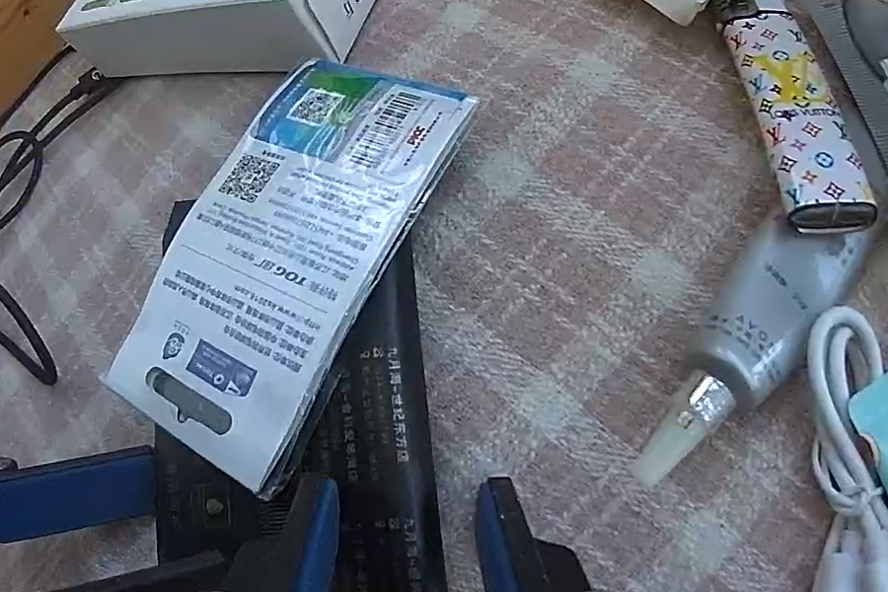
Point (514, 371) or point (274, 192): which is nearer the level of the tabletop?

point (514, 371)

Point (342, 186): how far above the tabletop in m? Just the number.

0.021

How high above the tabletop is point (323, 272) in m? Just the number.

0.021

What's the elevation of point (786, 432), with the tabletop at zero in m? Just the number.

0.000

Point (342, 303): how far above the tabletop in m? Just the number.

0.021

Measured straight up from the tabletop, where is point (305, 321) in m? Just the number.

0.021

